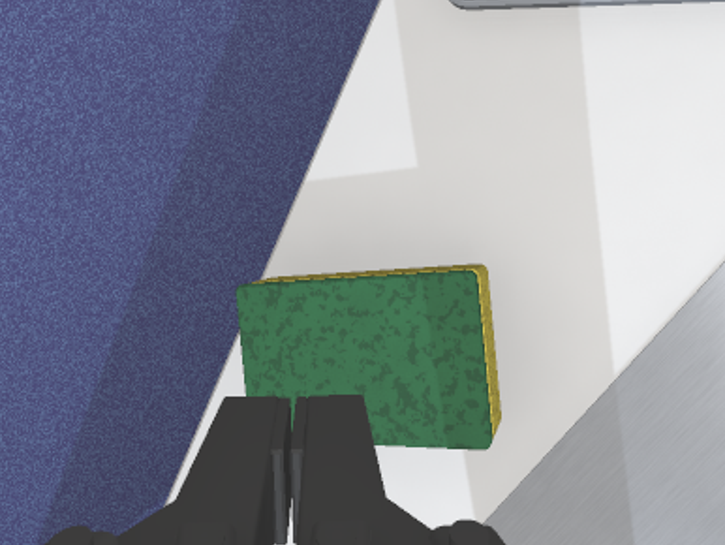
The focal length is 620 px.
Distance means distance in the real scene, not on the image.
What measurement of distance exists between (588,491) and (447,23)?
183mm

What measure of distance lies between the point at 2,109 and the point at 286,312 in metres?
0.282

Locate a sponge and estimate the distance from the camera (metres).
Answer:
(380,348), 0.229 metres

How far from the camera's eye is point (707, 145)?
21.2cm

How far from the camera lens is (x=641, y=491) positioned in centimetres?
23.2

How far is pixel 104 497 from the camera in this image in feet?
2.614

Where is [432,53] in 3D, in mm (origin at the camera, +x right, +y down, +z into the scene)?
(27, -86, 240)

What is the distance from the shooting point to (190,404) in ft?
2.932

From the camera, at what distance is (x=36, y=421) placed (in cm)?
59.3

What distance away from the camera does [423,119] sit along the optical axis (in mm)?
244

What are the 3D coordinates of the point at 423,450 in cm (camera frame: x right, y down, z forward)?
(2.4, 7.1, 25.9)

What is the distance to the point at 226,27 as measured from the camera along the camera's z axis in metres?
0.548

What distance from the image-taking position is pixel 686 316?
22.0 centimetres
